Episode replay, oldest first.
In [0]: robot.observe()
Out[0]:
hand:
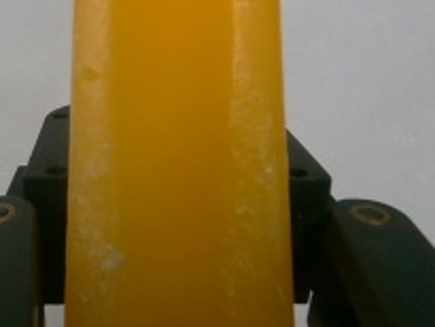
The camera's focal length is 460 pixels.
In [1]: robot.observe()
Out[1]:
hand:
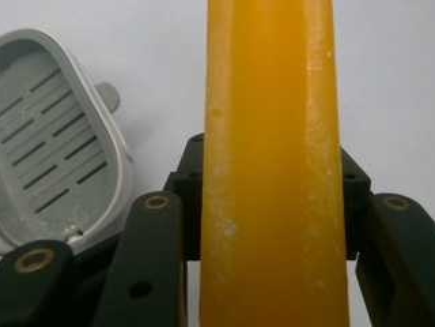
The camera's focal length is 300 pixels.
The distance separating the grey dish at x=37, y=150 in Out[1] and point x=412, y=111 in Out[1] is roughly 269 mm.
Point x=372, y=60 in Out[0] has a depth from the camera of 212 mm.
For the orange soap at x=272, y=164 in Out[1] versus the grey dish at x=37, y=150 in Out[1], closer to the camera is the orange soap.
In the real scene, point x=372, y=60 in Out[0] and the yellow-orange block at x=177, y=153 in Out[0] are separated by 162 mm, point to point.
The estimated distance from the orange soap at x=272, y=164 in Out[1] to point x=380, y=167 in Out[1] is 181 mm.
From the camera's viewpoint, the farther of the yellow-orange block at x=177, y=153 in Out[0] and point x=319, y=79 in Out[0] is point x=319, y=79 in Out[0].
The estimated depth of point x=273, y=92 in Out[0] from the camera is 78 mm.
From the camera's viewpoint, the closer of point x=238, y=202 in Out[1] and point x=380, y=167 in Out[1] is point x=238, y=202 in Out[1].
